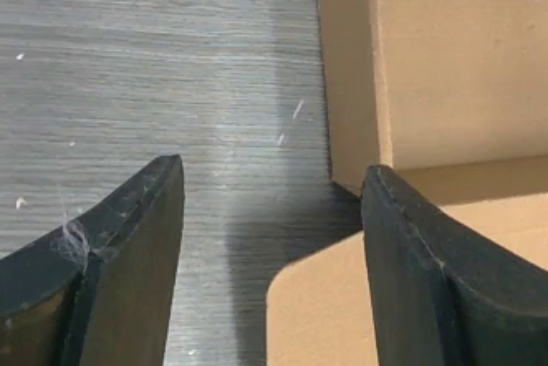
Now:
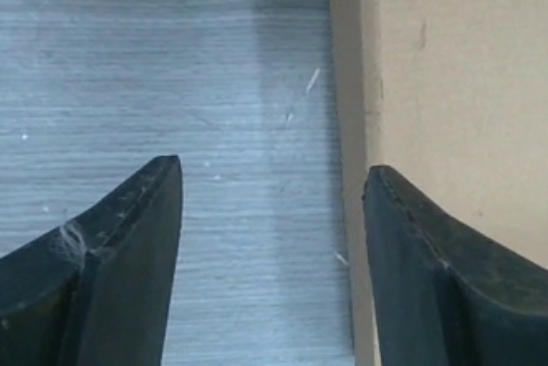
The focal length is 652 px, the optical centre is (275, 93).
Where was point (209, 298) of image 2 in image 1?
[210, 303]
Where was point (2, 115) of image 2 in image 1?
[57, 124]
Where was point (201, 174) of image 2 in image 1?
[210, 183]
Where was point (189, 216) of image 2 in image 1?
[197, 221]
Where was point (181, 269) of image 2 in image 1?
[188, 272]
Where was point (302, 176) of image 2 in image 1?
[290, 187]
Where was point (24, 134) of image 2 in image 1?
[71, 142]
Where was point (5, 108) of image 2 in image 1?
[60, 118]
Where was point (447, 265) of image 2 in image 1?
on the gripper
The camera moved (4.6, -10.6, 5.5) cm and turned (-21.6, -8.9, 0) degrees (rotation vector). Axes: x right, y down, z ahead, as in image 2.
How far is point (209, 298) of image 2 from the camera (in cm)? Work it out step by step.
Same point in image 1: (210, 303)
Lens distortion: small
Corrected for the turn = (210, 303) rotated by (21.6, 8.9, 0) degrees = (313, 50)
Parallax in y = 50 - 298 = -248 px
Pixels from centre = 50 - 93 = -43 px
Depth = (focal length * move down - pixels from centre * move ahead) / parallax = (652 * (-10.6) - (-43) * 5.5) / (-248) = (-6911.2 - (-236.5)) / (-248) = -6674.7 / (-248) = 26.9 cm
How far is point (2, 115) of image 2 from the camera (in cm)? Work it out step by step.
Same point in image 1: (57, 124)
Lens distortion: small
Corrected for the turn = (57, 124) rotated by (21.6, 8.9, 0) degrees = (157, -127)
Parallax in y = -127 - 115 = -242 px
Pixels from centre = -127 - 93 = -220 px
Depth = (focal length * move down - pixels from centre * move ahead) / parallax = (652 * (-10.6) - (-220) * 5.5) / (-242) = (-6911.2 - (-1210)) / (-242) = -5701.2 / (-242) = 23.6 cm
